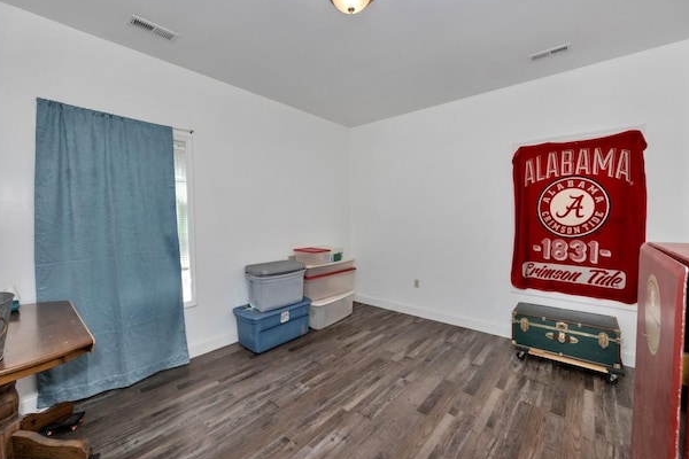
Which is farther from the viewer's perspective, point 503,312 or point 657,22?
point 503,312

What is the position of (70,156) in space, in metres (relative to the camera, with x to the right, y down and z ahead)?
(-1.91, -0.51, 2.09)

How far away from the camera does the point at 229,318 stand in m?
3.02

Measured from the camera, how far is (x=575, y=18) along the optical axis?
1.92 metres

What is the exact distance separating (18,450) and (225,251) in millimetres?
1774

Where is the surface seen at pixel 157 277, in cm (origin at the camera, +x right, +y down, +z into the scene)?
(-157, 40, 250)

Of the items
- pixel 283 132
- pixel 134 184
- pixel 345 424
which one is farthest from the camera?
pixel 283 132

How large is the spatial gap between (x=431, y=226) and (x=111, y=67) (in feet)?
11.1

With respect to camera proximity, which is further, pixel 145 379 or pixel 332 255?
pixel 332 255

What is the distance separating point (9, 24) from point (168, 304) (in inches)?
83.8

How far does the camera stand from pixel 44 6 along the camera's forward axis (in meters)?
1.90

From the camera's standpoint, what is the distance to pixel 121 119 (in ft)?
7.53

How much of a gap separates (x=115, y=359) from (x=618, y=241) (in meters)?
4.21

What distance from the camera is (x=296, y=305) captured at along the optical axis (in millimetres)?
3108

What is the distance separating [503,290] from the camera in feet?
10.1

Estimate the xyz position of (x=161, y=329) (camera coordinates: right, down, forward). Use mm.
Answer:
(-1547, 851, 2512)

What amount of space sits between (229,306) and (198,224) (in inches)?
35.1

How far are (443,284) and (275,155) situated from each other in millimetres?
2527

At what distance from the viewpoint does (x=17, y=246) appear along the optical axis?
196 cm

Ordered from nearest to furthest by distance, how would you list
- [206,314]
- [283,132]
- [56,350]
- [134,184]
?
[56,350] → [134,184] → [206,314] → [283,132]

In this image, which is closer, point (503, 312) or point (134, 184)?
point (134, 184)

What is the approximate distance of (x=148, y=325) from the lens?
244 cm

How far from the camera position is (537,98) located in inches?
111
